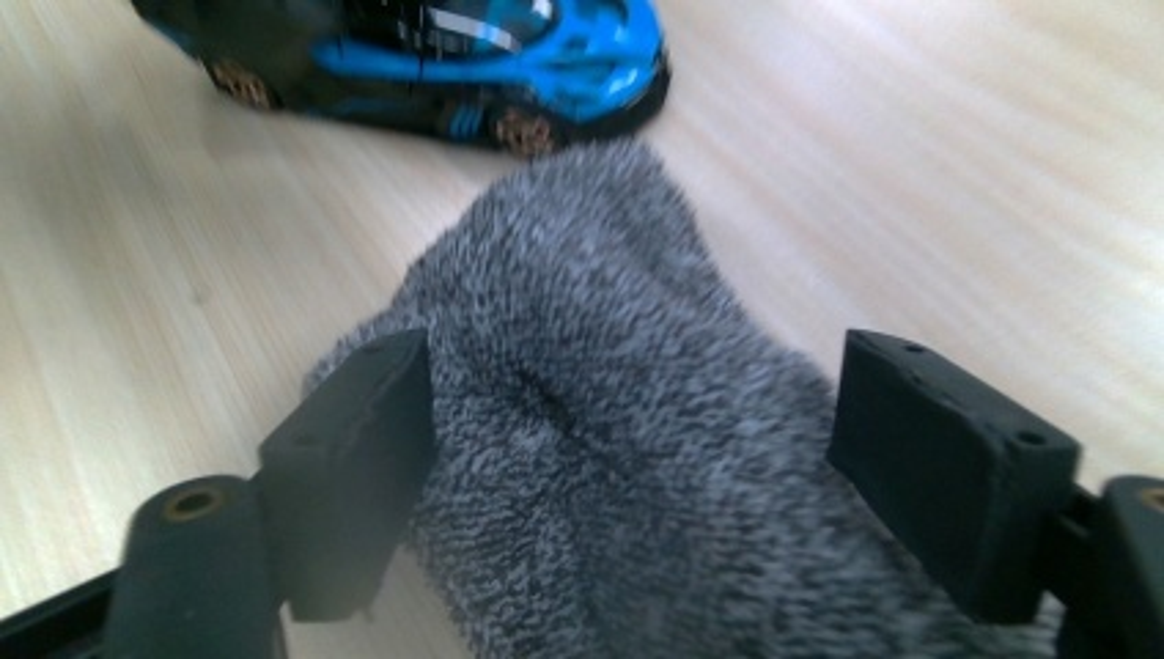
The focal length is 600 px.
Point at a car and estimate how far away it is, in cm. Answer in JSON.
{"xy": [528, 75], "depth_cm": 15.6}
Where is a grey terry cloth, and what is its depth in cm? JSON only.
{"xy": [643, 528], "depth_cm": 8.0}
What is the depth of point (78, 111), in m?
0.191
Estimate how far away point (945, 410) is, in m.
0.068
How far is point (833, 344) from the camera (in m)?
0.145
